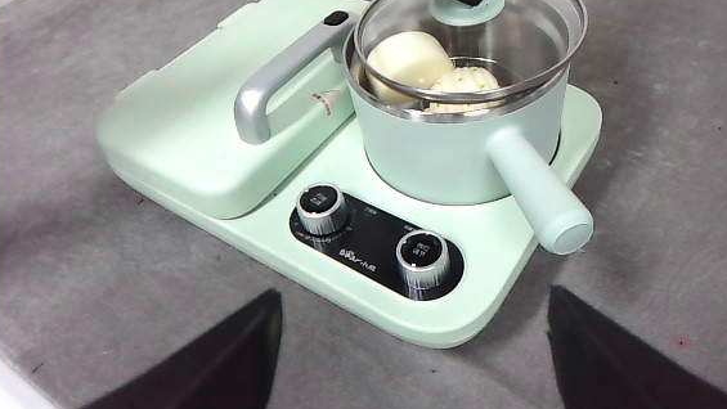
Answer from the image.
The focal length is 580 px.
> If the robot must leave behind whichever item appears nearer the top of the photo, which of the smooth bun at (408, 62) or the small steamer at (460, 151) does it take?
the small steamer
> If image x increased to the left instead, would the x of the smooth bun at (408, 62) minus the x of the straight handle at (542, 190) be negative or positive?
positive
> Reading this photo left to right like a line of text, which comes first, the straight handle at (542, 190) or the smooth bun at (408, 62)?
the smooth bun
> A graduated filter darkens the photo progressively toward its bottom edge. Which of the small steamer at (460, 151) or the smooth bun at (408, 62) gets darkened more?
the small steamer
